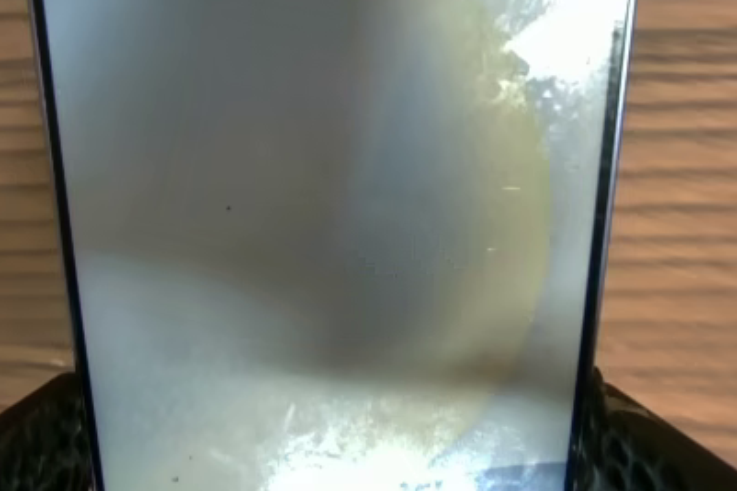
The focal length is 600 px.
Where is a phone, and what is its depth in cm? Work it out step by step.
Position in the image: (333, 32)
Edge pixels: (57, 196), (611, 196)
Size in pixels = 611 − 57 = 554 px
Actual size ≈ 7.5 cm
Depth = focal length × actual size ÷ size in pixels = 600 × 7.5 ÷ 554 = 8.1 cm
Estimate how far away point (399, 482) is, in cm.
8.6
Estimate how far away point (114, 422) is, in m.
0.09
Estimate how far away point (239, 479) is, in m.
0.09
